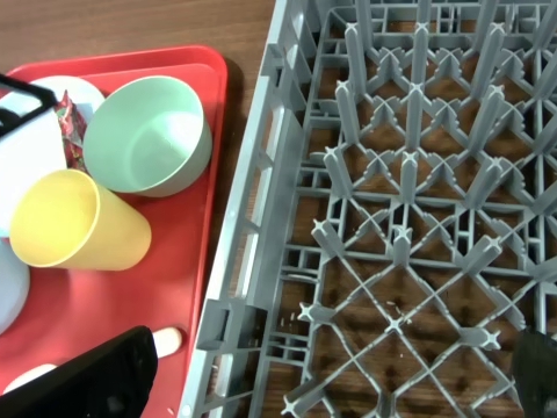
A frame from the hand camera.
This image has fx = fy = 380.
### For someone being photographed and looking back at this camera, is the red wrapper at pixel (73, 123) on their left or right?
[1] right
[2] left
1

### To blur out the red wrapper at pixel (73, 123) for privacy, which half of the image can stay sharp, right or left?
[1] right
[2] left
1

### Which direction of camera yaw, left or right, would bring the red tray at pixel (86, 305) closer to the middle of the image?
[1] right
[2] left
2

